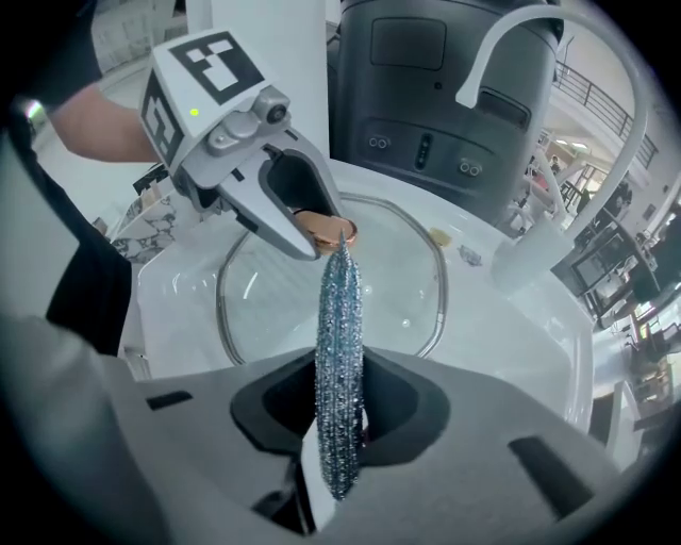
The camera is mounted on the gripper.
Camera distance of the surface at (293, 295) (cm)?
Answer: Its depth is about 20.8 centimetres.
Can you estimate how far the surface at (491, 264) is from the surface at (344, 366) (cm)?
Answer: It comes to 26.4 centimetres.
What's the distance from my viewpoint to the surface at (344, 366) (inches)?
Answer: Roughly 2.8 inches.
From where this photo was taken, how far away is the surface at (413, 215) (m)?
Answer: I'd estimate 0.254 metres.
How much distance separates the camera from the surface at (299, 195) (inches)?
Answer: Around 6.4 inches.
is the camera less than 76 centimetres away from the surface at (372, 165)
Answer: Yes
